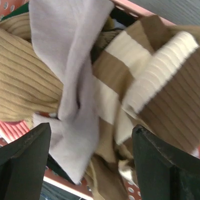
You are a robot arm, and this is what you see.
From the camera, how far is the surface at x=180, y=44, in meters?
0.166 m

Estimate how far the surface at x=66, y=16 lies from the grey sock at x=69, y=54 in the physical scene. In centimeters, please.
4.2 cm

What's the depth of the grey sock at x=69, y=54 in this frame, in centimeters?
15.8 cm

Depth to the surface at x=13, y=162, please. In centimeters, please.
8.2 cm

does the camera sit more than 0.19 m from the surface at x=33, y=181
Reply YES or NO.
NO

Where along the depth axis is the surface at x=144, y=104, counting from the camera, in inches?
6.0 in

